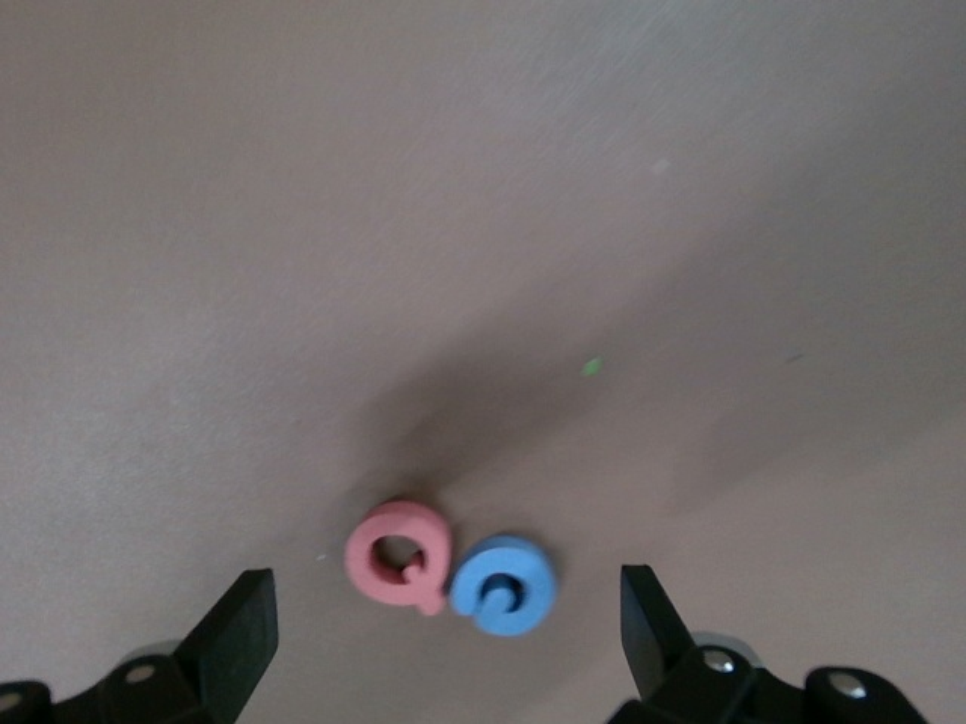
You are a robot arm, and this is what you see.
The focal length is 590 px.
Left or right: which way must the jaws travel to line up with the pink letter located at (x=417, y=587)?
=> Left
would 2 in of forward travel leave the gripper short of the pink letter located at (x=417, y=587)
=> No
